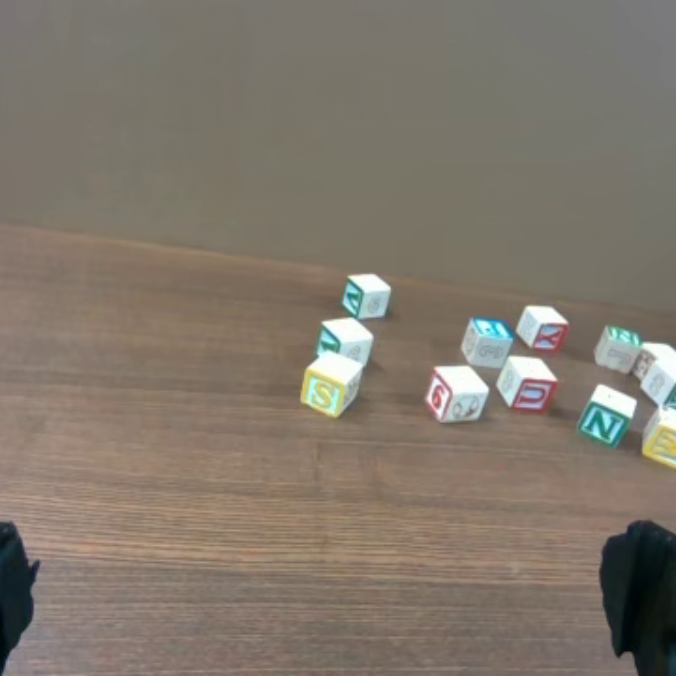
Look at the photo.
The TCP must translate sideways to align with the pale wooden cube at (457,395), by 8.9 cm to the right.
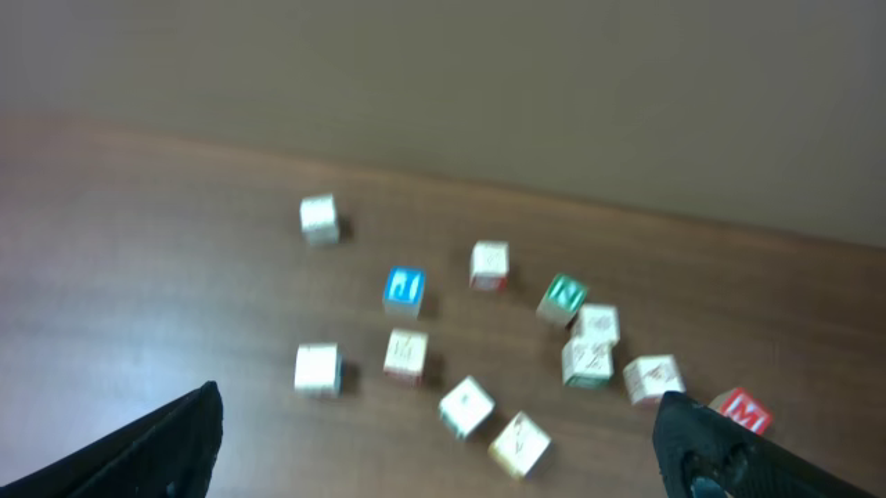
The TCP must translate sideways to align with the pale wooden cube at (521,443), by 5.8 cm to the right.
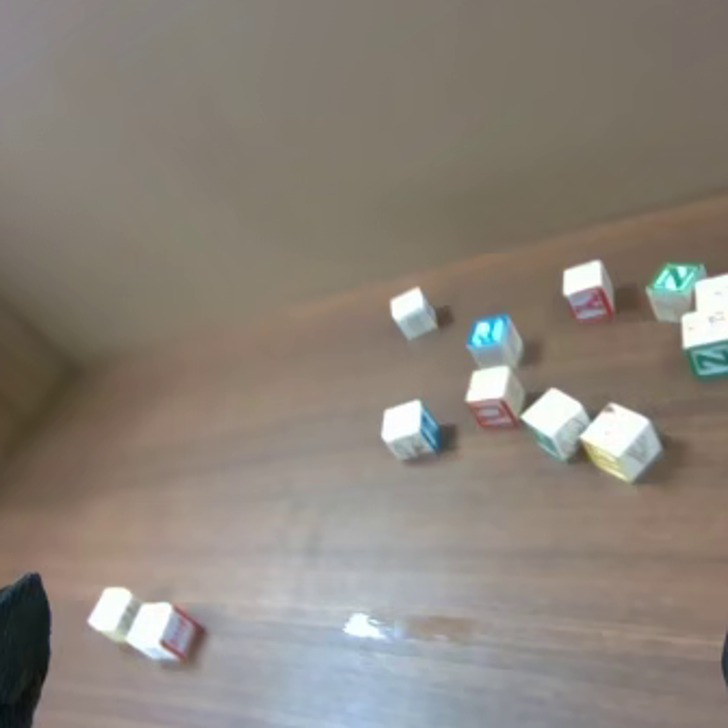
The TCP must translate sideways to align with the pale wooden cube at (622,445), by 13.3 cm to the right.
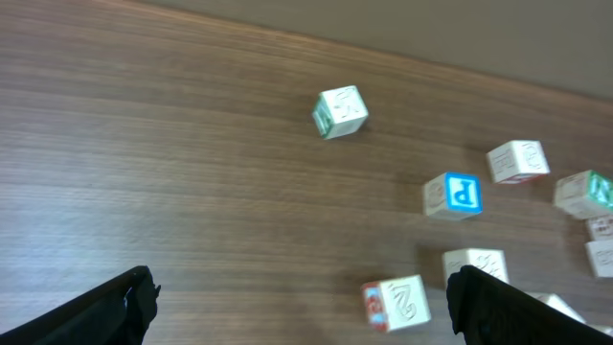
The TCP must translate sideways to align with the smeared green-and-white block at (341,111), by 2.7 cm to the right.
